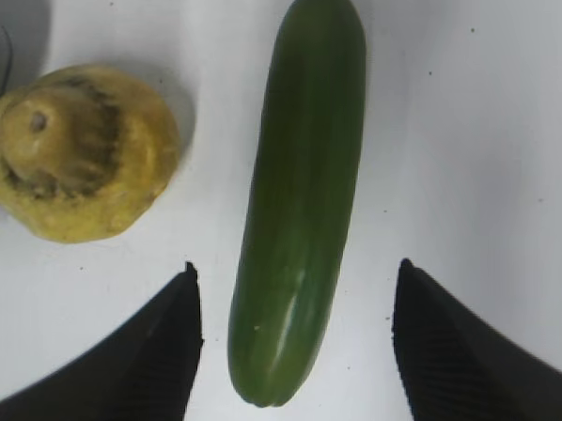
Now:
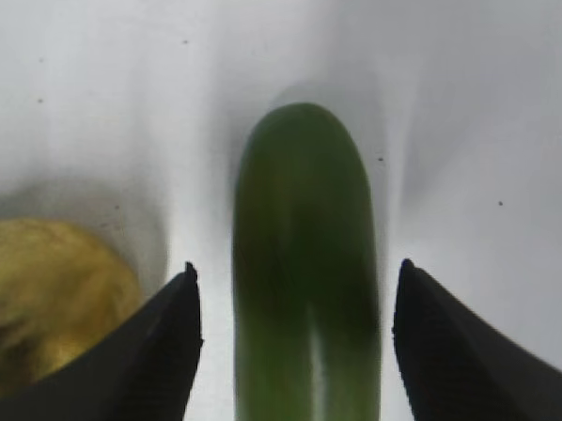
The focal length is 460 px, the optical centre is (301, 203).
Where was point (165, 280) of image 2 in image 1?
[193, 137]
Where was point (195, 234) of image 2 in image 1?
[217, 101]
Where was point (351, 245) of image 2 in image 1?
[328, 71]
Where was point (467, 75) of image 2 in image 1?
out of view
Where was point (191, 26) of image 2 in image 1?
out of view
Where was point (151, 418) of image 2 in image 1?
on the gripper
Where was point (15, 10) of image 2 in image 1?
out of view
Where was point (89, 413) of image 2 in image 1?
on the gripper
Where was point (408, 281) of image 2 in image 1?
on the gripper
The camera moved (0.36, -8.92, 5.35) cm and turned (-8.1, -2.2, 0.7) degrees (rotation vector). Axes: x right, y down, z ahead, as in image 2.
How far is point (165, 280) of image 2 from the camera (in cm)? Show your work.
Match in image 1: (193, 137)
Lens distortion: small
With the camera's turn undone = (193, 137) rotated by (8.1, 2.2, -0.7) degrees = (207, 71)
Disparity in y = 71 - 280 = -209 px
Pixels from centre = 71 - 203 = -132 px
Depth = (focal length * move down - pixels from centre * move ahead) / disparity = (460 * (-8.92) - (-132) * 5.35) / (-209) = (-4103.2 - (-706.2)) / (-209) = -3397 / (-209) = 16.3 cm
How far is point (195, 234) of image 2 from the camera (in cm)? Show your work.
Match in image 1: (217, 101)
Lens distortion: small
With the camera's turn undone = (217, 101) rotated by (8.1, 2.2, -0.7) degrees = (230, 32)
Disparity in y = 32 - 234 = -202 px
Pixels from centre = 32 - 203 = -171 px
Depth = (focal length * move down - pixels from centre * move ahead) / disparity = (460 * (-8.92) - (-171) * 5.35) / (-202) = (-4103.2 - (-914.85)) / (-202) = -3188.35 / (-202) = 15.8 cm
